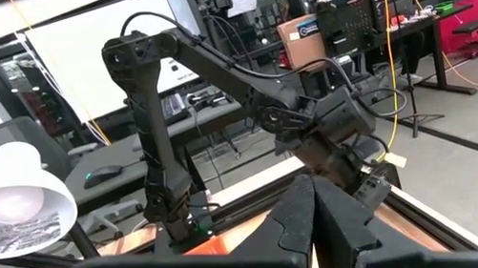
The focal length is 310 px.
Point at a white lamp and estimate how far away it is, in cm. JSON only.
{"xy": [26, 212], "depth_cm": 39.4}
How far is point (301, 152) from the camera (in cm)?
46.5
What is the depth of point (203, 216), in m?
0.667
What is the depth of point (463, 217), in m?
1.568
